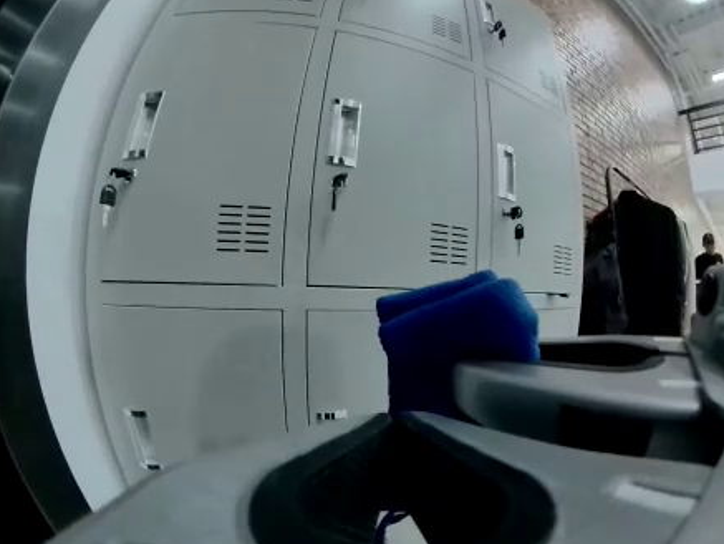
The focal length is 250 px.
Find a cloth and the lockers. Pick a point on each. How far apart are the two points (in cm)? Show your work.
Cloth: pixel (453, 340), depth ≈ 11.3 cm
Lockers: pixel (360, 156), depth ≈ 32.3 cm
Difference in the image plane ≈ 23.0 cm
Depth difference = 32.3 - 11.3 = 21.0 cm
Straight-line distance = √(difference in the image plane² + depth difference²) = √(23.0² + 21.0²) = 31.1 cm
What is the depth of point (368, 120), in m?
0.321
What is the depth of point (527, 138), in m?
0.424
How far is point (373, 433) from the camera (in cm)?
8.5
